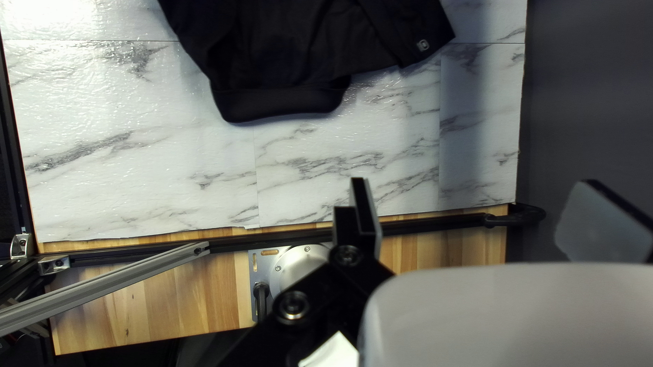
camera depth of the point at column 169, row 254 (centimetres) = 48.4
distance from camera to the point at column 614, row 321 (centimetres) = 6.5
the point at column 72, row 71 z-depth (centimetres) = 47.2
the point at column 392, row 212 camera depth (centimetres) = 60.2
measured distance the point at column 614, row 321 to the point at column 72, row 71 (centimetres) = 58.2
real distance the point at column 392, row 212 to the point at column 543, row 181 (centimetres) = 27.6
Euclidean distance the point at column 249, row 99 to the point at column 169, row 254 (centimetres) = 24.1
